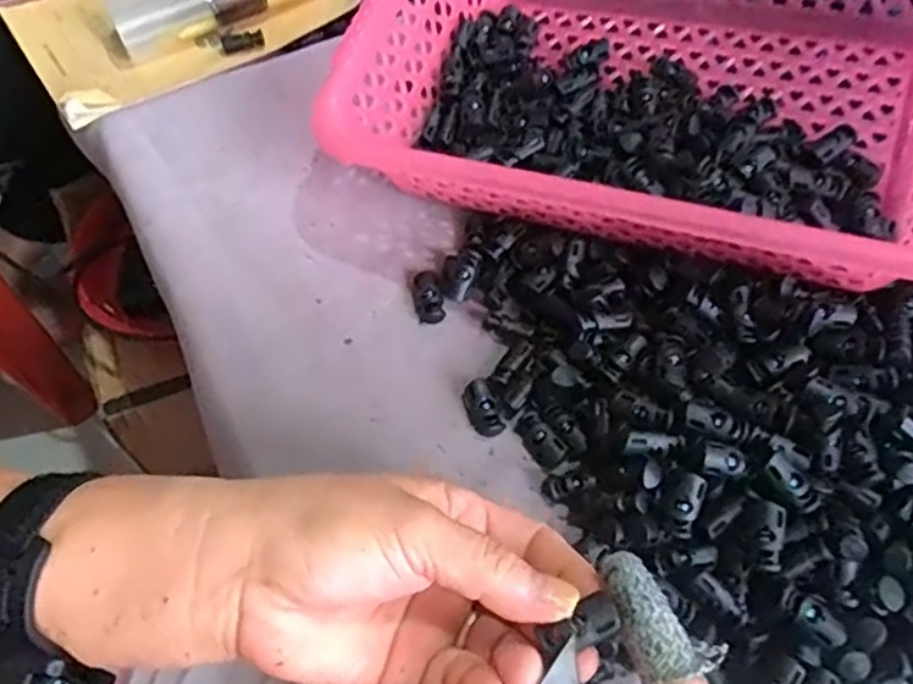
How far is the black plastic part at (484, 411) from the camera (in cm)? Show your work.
Edges: (472, 379), (493, 437)
Physical span ≈ 2.9 cm
Apparent span = √((493 - 472)² + (437 - 379)²) = 62 px
Focal length ≈ 750 px
Distance = focal length · physical span / apparent span = 750 · 2.9 / 62 = 35.1 cm
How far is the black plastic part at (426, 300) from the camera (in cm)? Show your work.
Edges: (421, 271), (434, 324)
Physical span ≈ 2.8 cm
Apparent span = √((434 - 421)² + (324 - 271)²) = 55 px
Distance = focal length · physical span / apparent span = 750 · 2.8 / 55 = 38.2 cm
